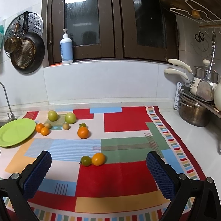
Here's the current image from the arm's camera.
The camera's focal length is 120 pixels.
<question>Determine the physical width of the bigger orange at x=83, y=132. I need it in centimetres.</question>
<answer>4.2 centimetres wide.</answer>
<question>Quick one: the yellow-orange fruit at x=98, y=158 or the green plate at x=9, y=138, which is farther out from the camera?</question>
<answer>It would be the green plate.</answer>
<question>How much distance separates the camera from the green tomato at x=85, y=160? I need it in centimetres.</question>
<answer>I'd say 27.9 centimetres.</answer>
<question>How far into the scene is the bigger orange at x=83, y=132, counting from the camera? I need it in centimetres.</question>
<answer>The depth is 38.0 centimetres.</answer>
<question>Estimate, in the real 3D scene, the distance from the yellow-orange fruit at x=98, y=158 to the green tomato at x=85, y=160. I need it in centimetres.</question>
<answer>3.1 centimetres or so.</answer>
